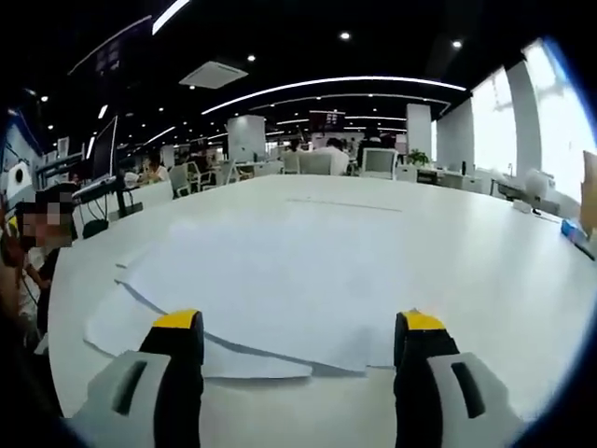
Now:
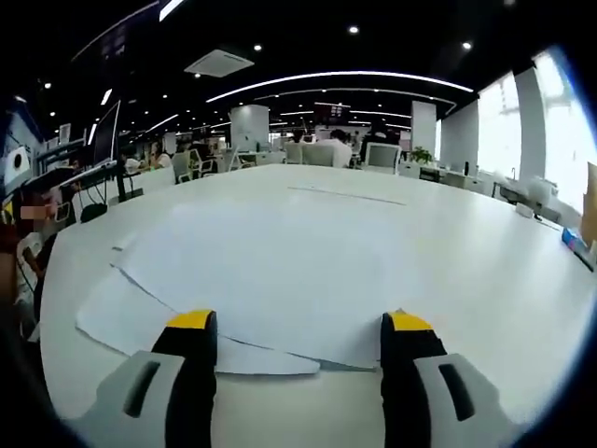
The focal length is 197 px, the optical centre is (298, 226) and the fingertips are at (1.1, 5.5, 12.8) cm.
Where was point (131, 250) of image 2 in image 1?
[134, 267]
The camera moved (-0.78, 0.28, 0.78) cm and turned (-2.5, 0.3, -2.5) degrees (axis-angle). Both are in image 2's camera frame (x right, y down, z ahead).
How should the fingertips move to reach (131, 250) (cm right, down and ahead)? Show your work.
Same point in image 1: (134, 267)
Lens distortion: too large to triangulate
Depth by eye ≈ 18.9 cm
Right of the camera ≈ -22.3 cm
Down from the camera ≈ 3.1 cm
From the fingertips = (right, down, depth) - fingertips = (-22.3, 3.1, 18.9) - (1.1, 5.5, 12.8) = (-23.4, -2.4, 6.1) cm
Between the fingers? no
